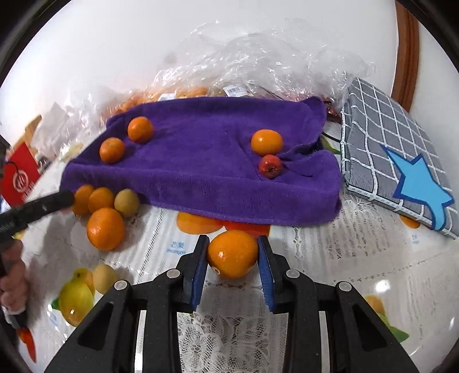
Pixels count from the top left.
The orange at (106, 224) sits 0.12m from the camera.
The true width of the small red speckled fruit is 0.02m.
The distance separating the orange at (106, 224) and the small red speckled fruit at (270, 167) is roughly 0.16m.
